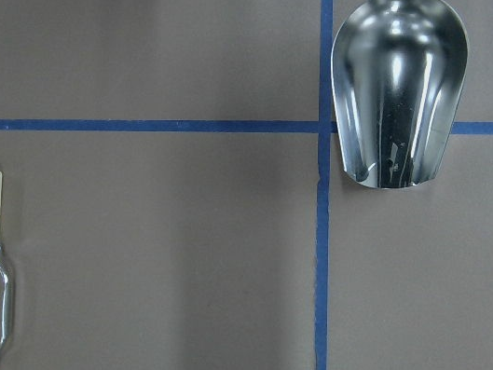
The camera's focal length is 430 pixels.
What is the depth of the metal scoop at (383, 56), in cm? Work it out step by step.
Actual span: about 9.5 cm
Opposite edges: (332, 56), (467, 56)
Span in the image = 467 - 332 = 135 px
Depth = focal length * actual span / span in the image = 430 * 9.5 / 135 = 30.3 cm
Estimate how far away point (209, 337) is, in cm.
36.1
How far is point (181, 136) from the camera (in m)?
0.374
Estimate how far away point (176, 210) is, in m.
0.371
